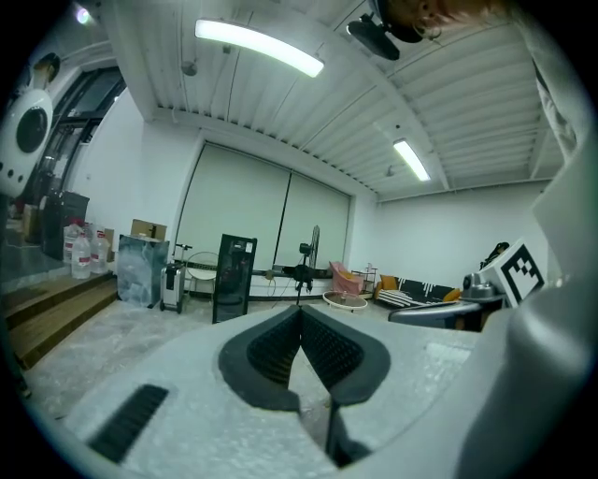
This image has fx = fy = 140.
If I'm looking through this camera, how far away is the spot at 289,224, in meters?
2.85
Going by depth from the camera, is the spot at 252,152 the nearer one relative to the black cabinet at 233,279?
no
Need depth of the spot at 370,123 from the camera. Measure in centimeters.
161
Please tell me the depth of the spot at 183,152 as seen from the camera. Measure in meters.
1.71
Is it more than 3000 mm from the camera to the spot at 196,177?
no
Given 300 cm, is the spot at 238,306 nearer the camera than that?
yes
